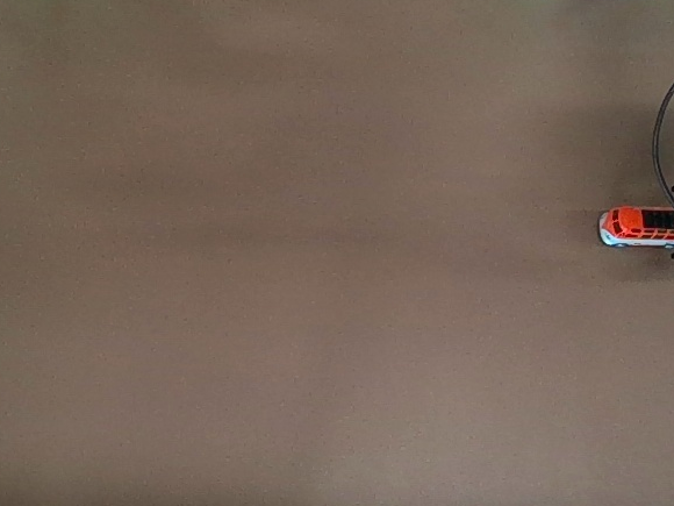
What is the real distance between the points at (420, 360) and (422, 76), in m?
0.447
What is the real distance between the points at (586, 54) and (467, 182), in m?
0.299
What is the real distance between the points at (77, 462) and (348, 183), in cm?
54.7
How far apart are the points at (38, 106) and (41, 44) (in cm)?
10.7
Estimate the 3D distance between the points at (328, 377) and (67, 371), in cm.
35.9
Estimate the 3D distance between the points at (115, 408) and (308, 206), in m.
0.397
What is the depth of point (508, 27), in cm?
121.3
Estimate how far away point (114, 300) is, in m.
1.081
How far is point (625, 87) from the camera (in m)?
1.179
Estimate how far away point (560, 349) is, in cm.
105.5
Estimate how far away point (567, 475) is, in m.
1.003
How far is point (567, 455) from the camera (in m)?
1.011
